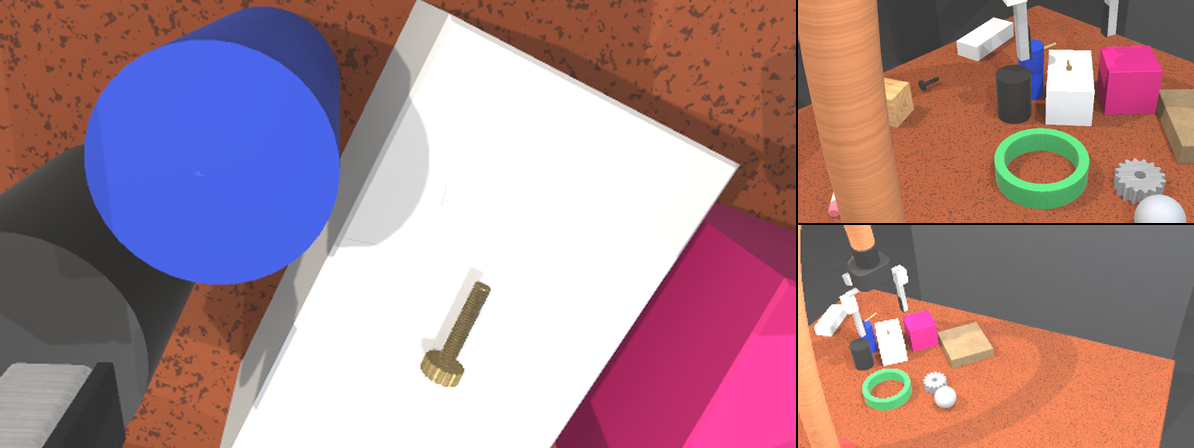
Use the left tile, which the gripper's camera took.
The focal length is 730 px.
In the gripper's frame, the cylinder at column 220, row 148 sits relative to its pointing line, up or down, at 3 cm up.
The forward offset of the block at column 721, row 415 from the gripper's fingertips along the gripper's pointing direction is 2 cm.
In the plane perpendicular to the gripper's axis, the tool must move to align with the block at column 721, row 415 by 4 cm to the right and 2 cm down.
